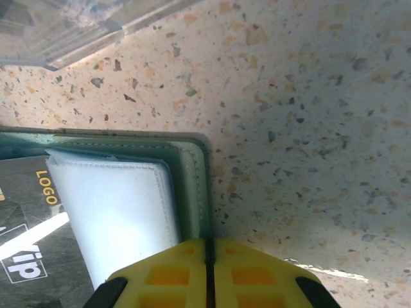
camera depth of the dark card at <26, 224> ... 11 cm.
pixel <163, 143> depth ... 8 cm.
depth at pixel <262, 280> ... 6 cm.
pixel <164, 87> z distance from camera ... 7 cm.
